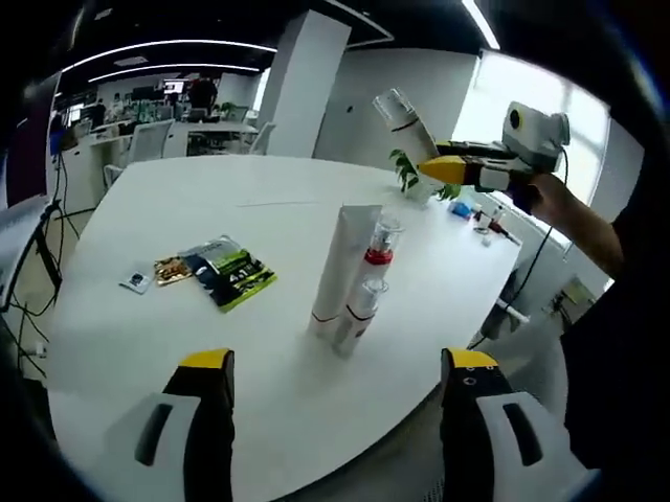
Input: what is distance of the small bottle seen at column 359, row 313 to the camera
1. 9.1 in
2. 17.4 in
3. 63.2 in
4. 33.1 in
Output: 1.
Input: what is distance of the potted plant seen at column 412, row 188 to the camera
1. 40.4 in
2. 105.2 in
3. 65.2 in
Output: 1.
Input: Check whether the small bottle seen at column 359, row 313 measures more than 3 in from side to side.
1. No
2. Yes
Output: 1.
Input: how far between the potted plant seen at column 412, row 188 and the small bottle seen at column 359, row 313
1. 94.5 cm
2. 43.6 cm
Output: 1.
